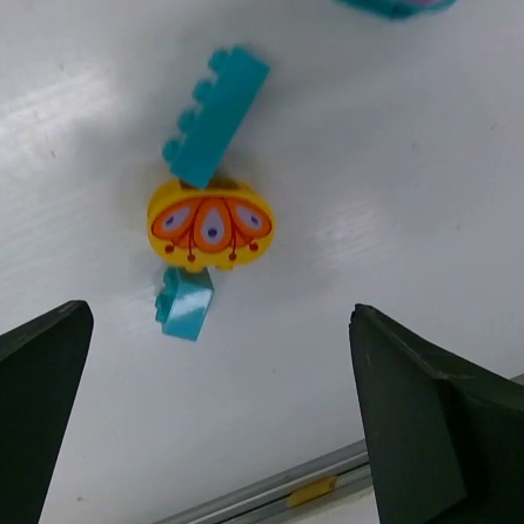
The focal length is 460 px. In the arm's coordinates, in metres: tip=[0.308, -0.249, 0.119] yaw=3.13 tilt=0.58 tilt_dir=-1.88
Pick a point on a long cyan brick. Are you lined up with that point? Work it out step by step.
Long cyan brick: at (216, 116)
Where the gripper would land: (188, 243)
Error right in the image ~ 0.014 m
Error up in the image ~ 0.058 m
Image right, in the arm's axes = (cos(yaw), sin(yaw)) = (cos(3.13), sin(3.13)) = (-1.000, 0.012)
Image up, in the arm's axes = (-sin(yaw), cos(yaw)) = (-0.012, -1.000)
Move = error right * image right + error up * image up = 0.014 * (-1.000, 0.012) + 0.058 * (-0.012, -1.000) = (-0.015, -0.058) m
Goal = tip + move = (0.308, -0.249) + (-0.015, -0.058) = (0.293, -0.307) m
Distance to move = sqrt((-0.015)**2 + (-0.058)**2) = 0.060 m
Lined up (within 0.02 m)? 0.060 >= 0.02, so no
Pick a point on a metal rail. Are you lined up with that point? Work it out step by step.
Metal rail: at (263, 495)
Where the gripper would land: (188, 243)
Error right in the image ~ 0.052 m
Error up in the image ~ -0.204 m
Image right, in the arm's axes = (cos(yaw), sin(yaw)) = (cos(3.13), sin(3.13)) = (-1.000, 0.012)
Image up, in the arm's axes = (-sin(yaw), cos(yaw)) = (-0.012, -1.000)
Move = error right * image right + error up * image up = 0.052 * (-1.000, 0.012) + (-0.204) * (-0.012, -1.000) = (-0.050, 0.205) m
Goal = tip + move = (0.308, -0.249) + (-0.050, 0.205) = (0.258, -0.044) m
Distance to move = sqrt((-0.050)**2 + 0.205**2) = 0.211 m
Lined up (within 0.02 m)? 0.211 >= 0.02, so no
